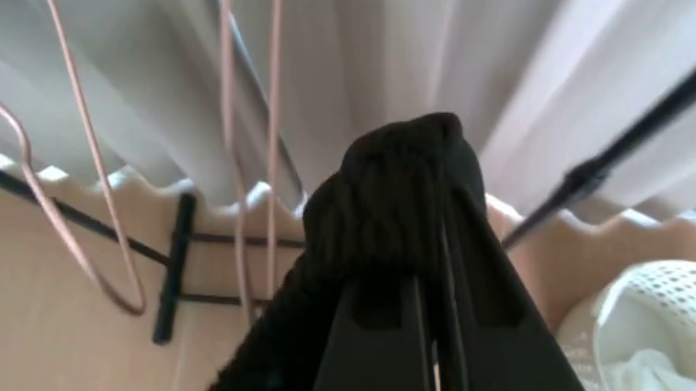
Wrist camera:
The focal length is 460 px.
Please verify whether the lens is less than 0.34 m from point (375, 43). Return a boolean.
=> false
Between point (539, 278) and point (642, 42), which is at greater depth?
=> point (539, 278)
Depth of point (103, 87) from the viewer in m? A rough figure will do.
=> ~0.8 m
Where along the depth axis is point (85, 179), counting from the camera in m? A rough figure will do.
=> ~1.3 m
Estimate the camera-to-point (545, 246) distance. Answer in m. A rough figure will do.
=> ~1.3 m
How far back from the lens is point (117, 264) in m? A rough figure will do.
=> ~1.3 m
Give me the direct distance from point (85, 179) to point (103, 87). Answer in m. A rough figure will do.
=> ~0.6 m
